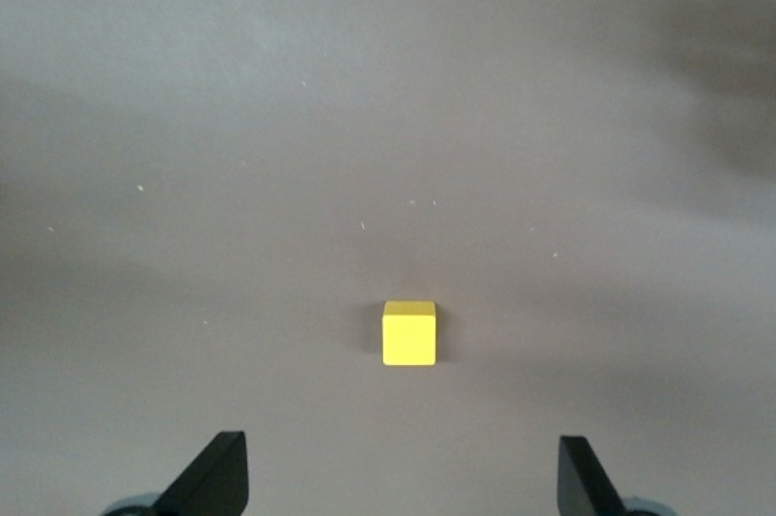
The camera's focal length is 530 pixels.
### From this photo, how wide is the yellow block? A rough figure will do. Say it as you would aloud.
five centimetres

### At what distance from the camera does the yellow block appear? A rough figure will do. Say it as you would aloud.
fifty centimetres

